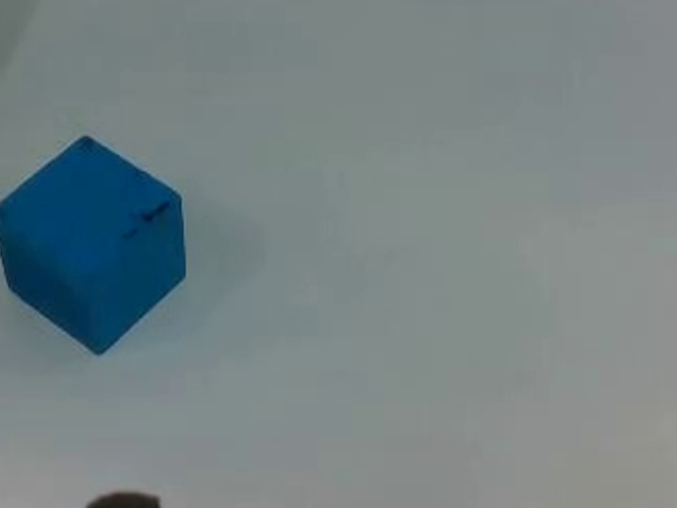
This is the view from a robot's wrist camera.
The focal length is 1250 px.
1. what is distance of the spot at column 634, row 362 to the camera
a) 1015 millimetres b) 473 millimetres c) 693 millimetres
b) 473 millimetres
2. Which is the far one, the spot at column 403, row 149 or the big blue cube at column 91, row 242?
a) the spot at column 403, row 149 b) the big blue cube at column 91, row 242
a) the spot at column 403, row 149
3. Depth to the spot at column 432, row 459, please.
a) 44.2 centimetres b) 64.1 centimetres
a) 44.2 centimetres
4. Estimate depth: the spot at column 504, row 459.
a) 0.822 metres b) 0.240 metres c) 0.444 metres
c) 0.444 metres
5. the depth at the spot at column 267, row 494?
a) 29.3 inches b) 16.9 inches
b) 16.9 inches
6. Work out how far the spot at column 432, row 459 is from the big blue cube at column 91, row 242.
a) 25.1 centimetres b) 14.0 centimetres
b) 14.0 centimetres
